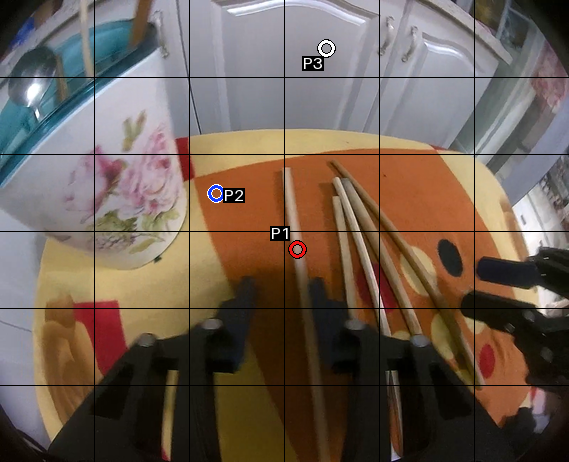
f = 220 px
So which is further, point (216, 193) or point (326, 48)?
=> point (326, 48)
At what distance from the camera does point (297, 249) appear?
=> 5.4 inches.
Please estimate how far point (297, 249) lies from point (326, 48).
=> Looks like 17.1 inches.
